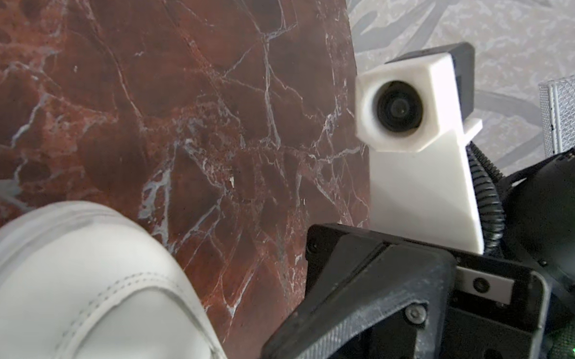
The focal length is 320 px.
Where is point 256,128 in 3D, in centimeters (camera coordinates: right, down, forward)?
(-2.4, -3.4, 24.0)

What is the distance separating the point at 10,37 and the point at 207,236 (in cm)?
11.7

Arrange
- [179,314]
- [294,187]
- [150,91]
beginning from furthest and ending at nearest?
[294,187], [150,91], [179,314]

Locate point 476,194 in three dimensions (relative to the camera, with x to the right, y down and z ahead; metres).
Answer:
(0.085, 0.007, 0.159)

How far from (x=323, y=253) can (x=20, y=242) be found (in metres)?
0.131

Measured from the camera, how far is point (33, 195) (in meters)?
0.105

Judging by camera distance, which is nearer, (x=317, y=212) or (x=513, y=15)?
(x=317, y=212)

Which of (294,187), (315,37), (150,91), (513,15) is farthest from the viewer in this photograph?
(513,15)

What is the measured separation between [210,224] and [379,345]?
104mm

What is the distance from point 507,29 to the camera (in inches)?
19.05

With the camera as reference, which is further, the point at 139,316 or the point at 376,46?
the point at 376,46

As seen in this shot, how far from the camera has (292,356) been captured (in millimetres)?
94

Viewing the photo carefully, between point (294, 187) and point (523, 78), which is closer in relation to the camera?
point (294, 187)

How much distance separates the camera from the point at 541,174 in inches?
7.18

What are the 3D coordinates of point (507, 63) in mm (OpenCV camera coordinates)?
(293, -143, 491)

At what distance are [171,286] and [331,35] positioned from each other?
1.247 feet

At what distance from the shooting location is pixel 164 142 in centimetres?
16.1

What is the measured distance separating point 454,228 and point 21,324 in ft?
0.518

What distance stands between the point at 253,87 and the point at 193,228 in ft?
0.383

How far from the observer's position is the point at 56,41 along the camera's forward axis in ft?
0.395

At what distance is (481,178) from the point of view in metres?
0.162

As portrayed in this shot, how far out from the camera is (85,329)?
7.2 centimetres

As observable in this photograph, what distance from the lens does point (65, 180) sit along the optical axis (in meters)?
0.115
